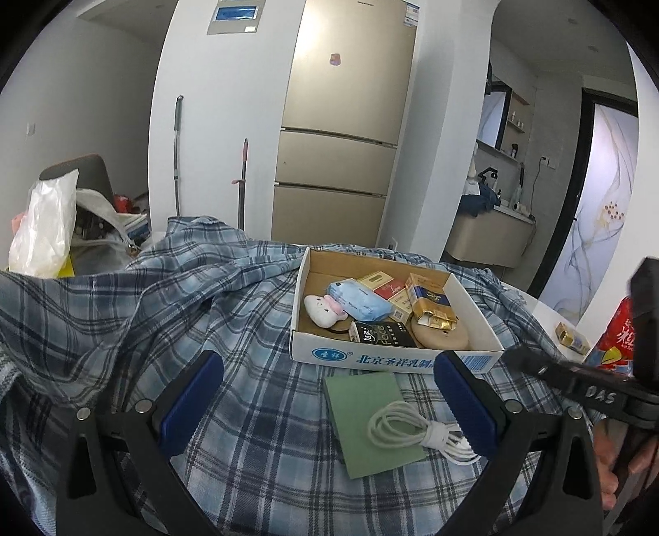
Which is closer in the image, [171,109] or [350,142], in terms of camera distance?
[350,142]

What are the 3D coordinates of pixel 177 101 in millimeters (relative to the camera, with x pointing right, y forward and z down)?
(-960, 1083, -1110)

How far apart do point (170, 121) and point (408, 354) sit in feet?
5.88

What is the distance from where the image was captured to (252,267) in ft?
1.10

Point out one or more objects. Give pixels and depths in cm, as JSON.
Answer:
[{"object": "cardboard box", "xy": [395, 360], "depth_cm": 22.9}, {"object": "plaid cloth", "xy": [165, 314], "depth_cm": 22.2}]

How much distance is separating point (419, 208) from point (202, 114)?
4.738ft

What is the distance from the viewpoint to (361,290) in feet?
1.04

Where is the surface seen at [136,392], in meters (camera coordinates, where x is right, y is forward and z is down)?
(-0.160, 0.148, 0.094)

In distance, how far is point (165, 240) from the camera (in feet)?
1.03

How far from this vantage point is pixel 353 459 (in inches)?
6.05

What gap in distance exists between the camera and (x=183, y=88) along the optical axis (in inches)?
41.33

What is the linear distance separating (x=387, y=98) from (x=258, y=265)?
100.6 centimetres

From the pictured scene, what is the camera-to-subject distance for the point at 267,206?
1581 millimetres

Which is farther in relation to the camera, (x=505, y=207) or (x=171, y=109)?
(x=505, y=207)

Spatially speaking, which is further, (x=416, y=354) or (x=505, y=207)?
(x=505, y=207)

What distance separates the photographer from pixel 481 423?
0.06 meters

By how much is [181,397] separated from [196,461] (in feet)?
0.36

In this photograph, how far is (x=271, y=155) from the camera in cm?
140.9
